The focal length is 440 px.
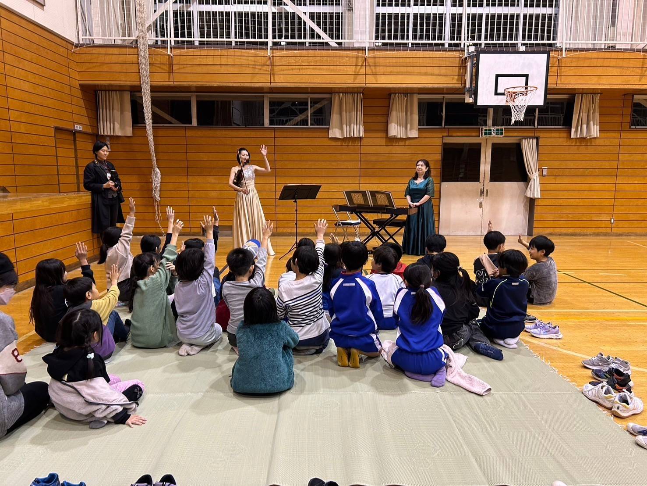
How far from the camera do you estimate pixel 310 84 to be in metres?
7.68

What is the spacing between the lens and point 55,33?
6.87 m

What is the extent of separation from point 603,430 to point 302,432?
157 cm

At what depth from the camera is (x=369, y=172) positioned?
353 inches

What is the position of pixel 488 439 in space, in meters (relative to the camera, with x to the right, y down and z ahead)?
(0.83, 0.99, 2.24)

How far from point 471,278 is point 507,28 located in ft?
17.0

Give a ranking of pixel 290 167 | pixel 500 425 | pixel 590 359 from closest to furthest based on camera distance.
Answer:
1. pixel 500 425
2. pixel 590 359
3. pixel 290 167

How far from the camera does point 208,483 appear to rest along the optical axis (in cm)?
194

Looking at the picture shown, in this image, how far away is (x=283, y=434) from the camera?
7.47ft

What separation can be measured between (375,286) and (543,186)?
7168 mm

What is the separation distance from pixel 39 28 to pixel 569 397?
790 cm

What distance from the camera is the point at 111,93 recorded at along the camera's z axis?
328 inches

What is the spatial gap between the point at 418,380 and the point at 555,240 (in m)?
7.20

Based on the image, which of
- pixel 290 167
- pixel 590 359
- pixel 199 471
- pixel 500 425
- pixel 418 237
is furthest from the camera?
pixel 290 167

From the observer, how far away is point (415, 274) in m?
2.77

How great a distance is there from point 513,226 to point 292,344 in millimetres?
7942

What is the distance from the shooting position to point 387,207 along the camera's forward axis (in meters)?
6.43

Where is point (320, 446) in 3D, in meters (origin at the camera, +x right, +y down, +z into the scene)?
(-0.02, 1.00, 2.18)

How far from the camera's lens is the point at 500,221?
30.7ft

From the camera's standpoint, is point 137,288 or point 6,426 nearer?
point 6,426

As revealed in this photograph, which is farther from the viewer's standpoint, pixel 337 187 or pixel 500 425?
pixel 337 187

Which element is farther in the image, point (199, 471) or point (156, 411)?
point (156, 411)

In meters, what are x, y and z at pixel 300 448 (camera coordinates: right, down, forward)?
(-0.11, 1.00, 2.16)
